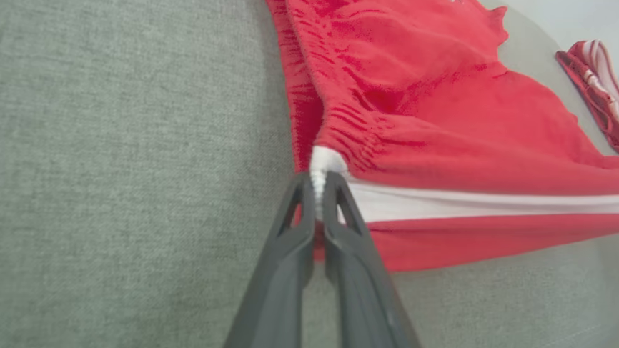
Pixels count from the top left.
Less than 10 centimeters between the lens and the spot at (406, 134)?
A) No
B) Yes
A
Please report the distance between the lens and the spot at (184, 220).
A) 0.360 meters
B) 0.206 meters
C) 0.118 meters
C
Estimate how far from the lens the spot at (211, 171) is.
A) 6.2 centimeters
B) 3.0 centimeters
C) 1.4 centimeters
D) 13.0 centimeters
D
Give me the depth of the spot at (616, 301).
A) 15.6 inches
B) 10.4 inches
B
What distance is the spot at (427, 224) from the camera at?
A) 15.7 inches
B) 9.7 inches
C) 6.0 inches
C
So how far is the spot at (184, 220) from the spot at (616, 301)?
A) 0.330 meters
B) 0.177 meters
A
